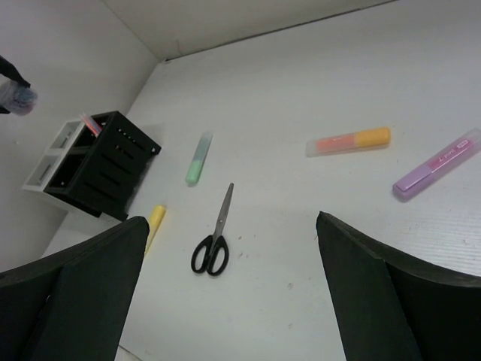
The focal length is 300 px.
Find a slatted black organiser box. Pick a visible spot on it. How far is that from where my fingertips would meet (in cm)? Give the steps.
Where the fingertips would meet: pixel (231, 221), depth ≈ 14.9 cm
Slatted black organiser box: pixel (95, 178), depth ≈ 54.9 cm
Forward = object depth - fingertip depth = 54.9 - 14.9 = 40.0 cm
Right of the fingertips ≈ -26.7 cm
Down from the fingertips ≈ -2.7 cm
Straight-line distance = √(forward² + right² + down²) = √(40.0² + (-26.7)² + (-2.7)²) = 48.2 cm
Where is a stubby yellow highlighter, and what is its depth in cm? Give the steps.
Position in the image: (379, 135)
Edge pixels: (305, 149), (390, 134)
Size in pixels = √((390 - 305)² + (149 - 134)²) = 86 px
Actual size ≈ 12.1 cm
Distance from the camera = focal length · actual size / size in pixels = 300 · 12.1 / 86 = 42.2 cm
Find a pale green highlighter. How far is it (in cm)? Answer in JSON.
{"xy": [194, 171], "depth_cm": 55.3}
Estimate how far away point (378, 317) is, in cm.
8.2
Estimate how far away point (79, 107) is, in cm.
78.9
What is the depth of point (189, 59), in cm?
83.4
